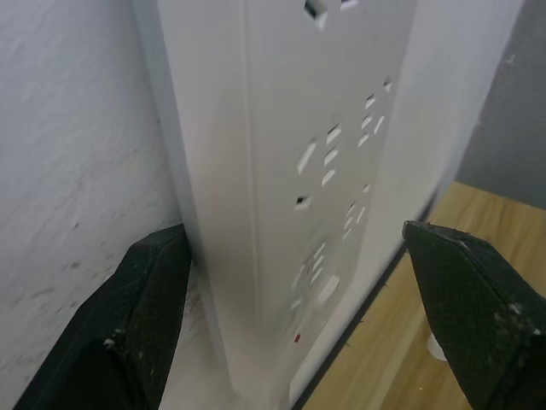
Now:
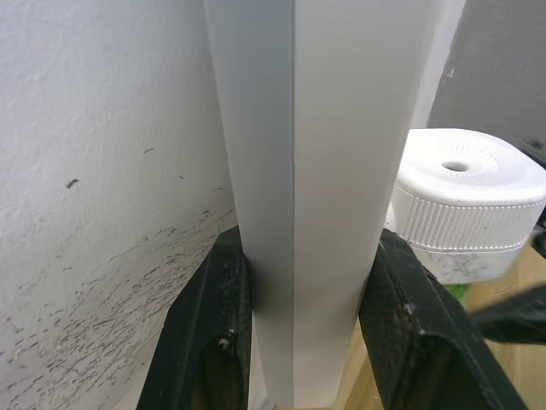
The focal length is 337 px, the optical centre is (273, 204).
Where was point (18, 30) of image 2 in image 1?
out of view
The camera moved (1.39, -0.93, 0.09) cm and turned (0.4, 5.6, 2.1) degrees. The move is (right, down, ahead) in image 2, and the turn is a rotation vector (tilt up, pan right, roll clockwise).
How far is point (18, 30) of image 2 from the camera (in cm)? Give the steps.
Match in image 1: out of view, so can't triangulate
Depth ≈ 6.0 cm
